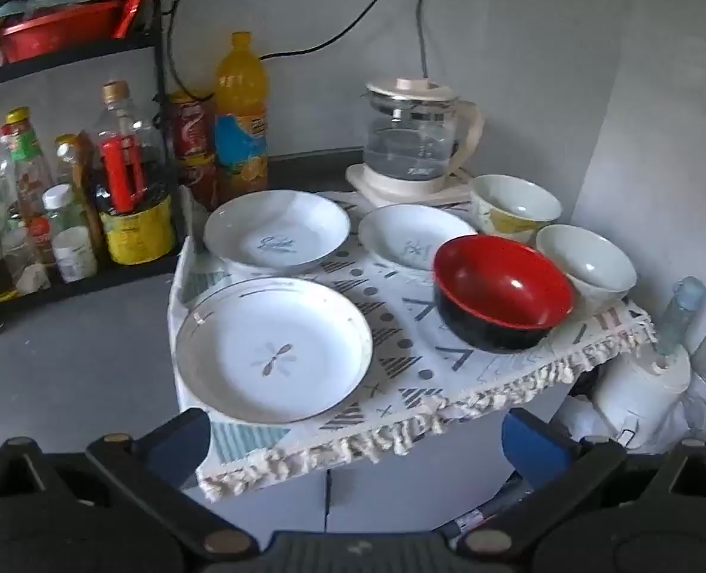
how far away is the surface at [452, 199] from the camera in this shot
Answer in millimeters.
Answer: Close to 749 millimeters.
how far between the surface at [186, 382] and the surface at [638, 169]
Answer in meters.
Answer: Best guess: 1.210 meters.
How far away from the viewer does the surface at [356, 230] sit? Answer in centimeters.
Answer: I'd estimate 66.4 centimeters.
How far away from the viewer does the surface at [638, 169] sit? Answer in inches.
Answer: It's 40.2 inches away.
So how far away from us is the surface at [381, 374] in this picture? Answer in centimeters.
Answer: I'd estimate 45.5 centimeters.
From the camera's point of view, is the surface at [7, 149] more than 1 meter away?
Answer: No.
